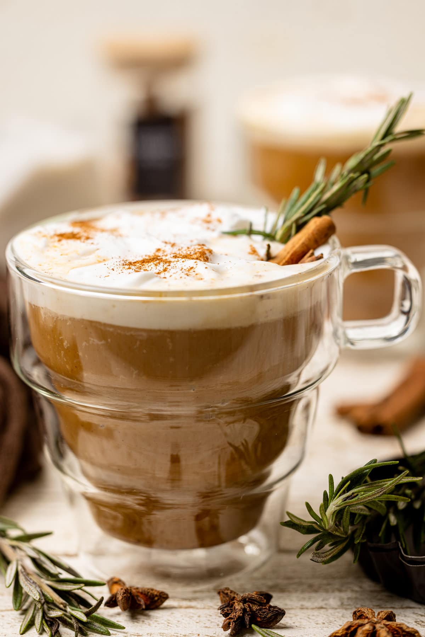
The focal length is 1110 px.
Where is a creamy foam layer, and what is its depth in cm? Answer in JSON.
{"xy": [158, 265], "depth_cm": 30.2}
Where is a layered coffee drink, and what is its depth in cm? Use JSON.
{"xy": [175, 362], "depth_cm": 29.2}
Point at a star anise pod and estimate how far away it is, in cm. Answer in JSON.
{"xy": [133, 596], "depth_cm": 31.1}
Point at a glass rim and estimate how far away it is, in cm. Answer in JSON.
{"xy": [166, 293], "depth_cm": 28.6}
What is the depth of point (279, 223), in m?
0.344
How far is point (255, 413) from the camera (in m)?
0.311
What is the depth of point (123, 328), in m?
0.292
